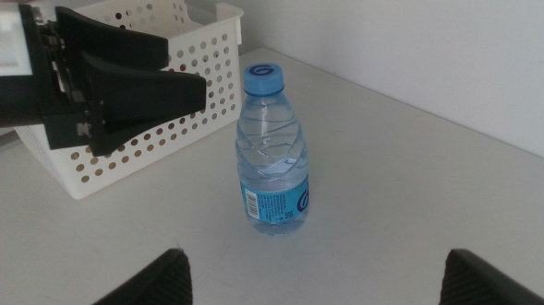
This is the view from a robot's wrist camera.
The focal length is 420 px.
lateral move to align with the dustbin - 112 millimetres to the left.
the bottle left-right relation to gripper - Left.
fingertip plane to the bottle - 220 millimetres.
